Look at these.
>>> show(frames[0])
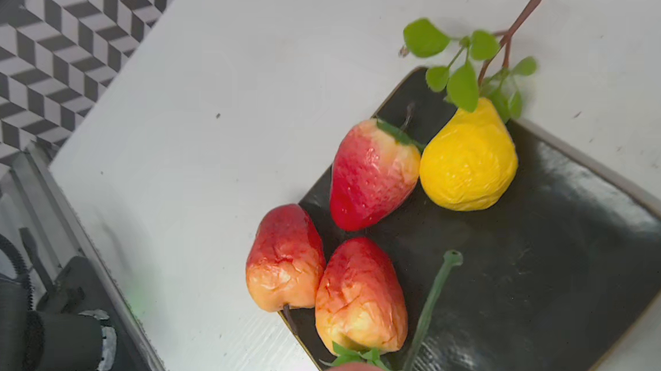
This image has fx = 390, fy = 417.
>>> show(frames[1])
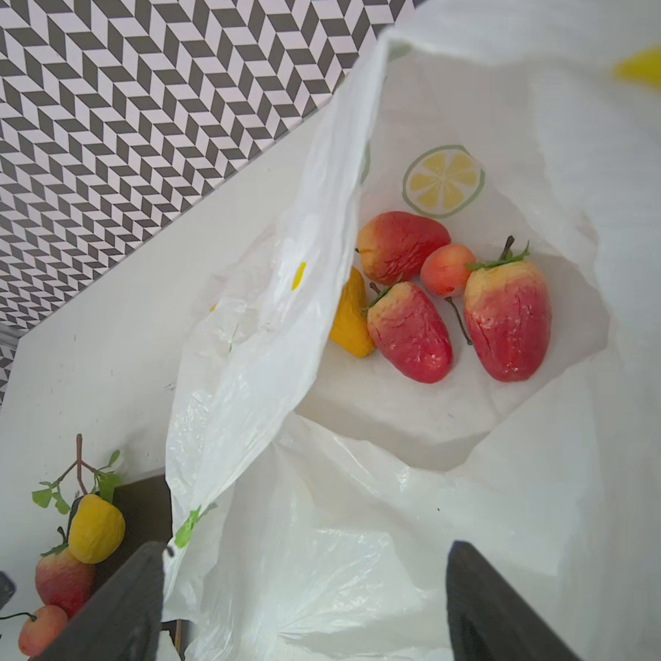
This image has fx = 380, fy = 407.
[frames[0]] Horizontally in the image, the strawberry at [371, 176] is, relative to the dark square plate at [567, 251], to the left.
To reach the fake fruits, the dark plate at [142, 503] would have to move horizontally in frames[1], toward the right.
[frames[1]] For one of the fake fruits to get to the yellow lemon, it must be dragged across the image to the left.
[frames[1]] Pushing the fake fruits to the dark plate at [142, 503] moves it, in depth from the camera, farther
